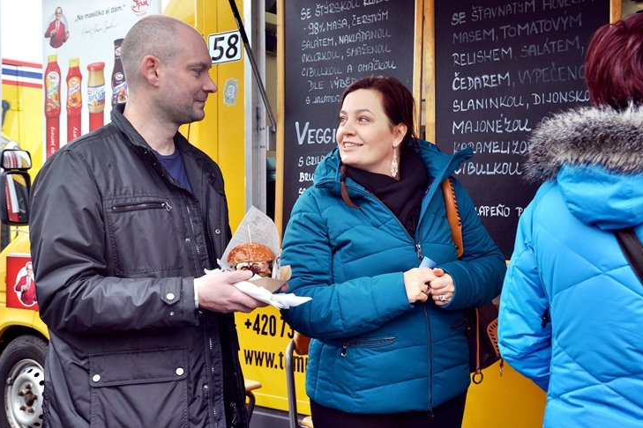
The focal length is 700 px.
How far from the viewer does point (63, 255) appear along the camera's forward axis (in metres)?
2.03

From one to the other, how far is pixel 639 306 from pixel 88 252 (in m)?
1.47

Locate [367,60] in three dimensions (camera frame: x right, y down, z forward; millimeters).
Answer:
(270, -907, 4133)

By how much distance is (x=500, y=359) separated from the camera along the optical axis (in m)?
2.96

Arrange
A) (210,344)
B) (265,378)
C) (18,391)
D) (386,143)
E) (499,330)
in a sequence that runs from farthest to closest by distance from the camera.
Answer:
(18,391) > (265,378) > (386,143) > (210,344) > (499,330)

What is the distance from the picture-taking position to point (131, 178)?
2.21 metres

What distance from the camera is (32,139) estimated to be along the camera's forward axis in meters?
5.83

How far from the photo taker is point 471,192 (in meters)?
3.76

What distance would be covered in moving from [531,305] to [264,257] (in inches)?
35.6

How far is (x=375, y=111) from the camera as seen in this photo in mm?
2728

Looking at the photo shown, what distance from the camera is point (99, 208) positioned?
2120mm

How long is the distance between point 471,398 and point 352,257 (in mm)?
1400

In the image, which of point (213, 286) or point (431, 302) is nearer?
point (213, 286)

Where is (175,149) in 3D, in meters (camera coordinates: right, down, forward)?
(-0.51, -0.23, 2.47)

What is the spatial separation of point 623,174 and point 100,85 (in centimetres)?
446

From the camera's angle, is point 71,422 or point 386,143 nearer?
point 71,422

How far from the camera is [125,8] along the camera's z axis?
5.01 m

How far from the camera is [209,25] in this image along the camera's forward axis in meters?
4.53

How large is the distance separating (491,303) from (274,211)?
1917 mm

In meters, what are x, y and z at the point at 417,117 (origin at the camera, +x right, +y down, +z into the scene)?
(0.55, -0.55, 3.98)

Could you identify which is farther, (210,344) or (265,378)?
(265,378)

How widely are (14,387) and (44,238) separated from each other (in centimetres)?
367

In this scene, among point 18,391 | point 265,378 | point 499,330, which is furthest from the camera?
point 18,391
